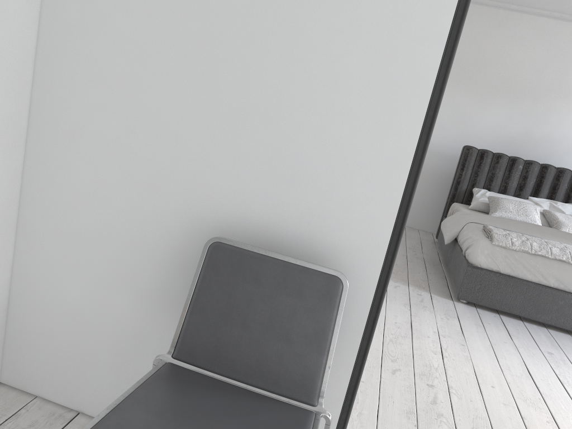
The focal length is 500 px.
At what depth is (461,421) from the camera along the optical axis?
2.24 metres

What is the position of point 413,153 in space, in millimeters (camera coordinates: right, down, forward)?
(347, -160, 1348)

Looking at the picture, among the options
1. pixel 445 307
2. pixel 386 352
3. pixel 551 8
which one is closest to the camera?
pixel 386 352

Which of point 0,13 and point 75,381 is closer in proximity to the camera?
point 0,13

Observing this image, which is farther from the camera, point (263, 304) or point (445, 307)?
point (445, 307)

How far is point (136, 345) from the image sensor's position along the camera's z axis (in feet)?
5.40

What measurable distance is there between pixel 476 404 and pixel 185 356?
5.49ft

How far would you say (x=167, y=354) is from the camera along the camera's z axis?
1.40 metres

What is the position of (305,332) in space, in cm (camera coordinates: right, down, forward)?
(5, 32, 134)

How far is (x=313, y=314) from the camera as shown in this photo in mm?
1336

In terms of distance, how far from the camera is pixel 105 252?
1.61 m

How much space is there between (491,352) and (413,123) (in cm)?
226

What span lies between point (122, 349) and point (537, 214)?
4476 millimetres

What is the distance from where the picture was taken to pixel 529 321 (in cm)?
380

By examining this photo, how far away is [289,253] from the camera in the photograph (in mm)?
1474

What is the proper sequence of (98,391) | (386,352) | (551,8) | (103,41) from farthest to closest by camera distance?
(551,8), (386,352), (98,391), (103,41)

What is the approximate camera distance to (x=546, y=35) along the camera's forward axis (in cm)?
562

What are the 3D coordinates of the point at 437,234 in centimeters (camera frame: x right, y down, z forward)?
(177, 25, 580)

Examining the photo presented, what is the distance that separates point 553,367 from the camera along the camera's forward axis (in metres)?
3.05

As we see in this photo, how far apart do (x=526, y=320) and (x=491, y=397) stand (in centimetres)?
153

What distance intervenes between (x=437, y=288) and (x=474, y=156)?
2.11m

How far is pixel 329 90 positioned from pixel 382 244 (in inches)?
18.0
